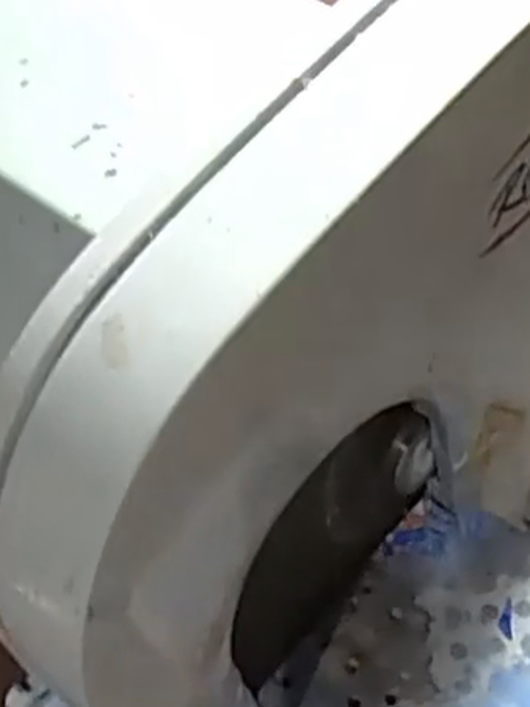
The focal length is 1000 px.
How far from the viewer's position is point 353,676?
1.225 feet

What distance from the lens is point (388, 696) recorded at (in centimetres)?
36.8

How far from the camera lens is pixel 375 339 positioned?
0.909ft

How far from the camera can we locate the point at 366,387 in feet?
0.94

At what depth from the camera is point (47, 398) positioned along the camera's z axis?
9.25 inches

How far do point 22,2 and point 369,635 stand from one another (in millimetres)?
259

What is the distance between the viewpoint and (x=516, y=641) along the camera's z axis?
366 millimetres

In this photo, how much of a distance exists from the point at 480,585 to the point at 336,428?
0.14 meters

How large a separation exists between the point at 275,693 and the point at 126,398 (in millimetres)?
197

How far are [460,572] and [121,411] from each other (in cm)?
20.9

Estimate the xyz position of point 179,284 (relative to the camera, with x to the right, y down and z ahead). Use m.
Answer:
(-0.019, -0.015, 0.233)

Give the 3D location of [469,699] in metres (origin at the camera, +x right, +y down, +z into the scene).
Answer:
(0.077, 0.130, 0.358)

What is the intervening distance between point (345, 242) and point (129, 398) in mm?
63

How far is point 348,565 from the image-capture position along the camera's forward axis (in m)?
0.39

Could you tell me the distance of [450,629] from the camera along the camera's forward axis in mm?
376

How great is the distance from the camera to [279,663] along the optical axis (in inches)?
15.02

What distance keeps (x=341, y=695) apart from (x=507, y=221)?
0.19 m

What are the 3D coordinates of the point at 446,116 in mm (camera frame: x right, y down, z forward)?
(45, -57, 246)
